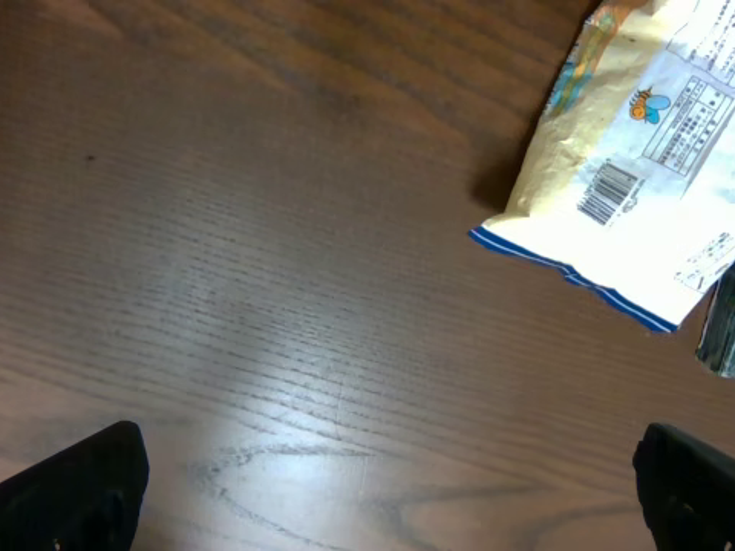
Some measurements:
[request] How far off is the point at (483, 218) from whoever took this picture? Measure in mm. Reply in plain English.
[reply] Along the camera's viewing axis, the point at (483, 218) is 252 mm out.
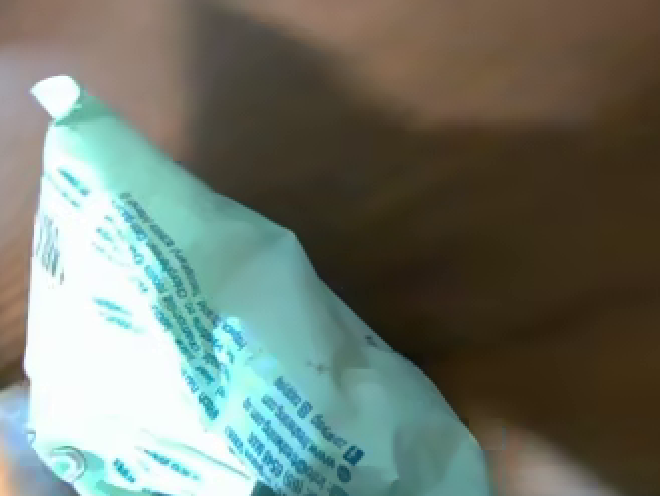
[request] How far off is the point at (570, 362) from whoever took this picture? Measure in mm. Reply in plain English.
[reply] Along the camera's viewing axis, the point at (570, 362) is 103 mm out.
